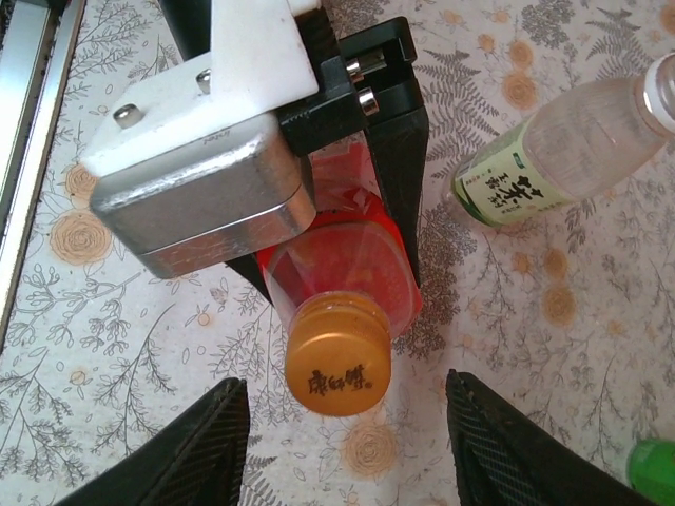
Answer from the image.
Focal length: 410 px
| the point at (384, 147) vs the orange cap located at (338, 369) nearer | the orange cap located at (338, 369) |
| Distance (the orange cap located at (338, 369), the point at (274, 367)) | 21 centimetres |
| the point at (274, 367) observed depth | 31 centimetres |
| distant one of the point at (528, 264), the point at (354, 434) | the point at (528, 264) |
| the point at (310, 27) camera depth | 8 centimetres |
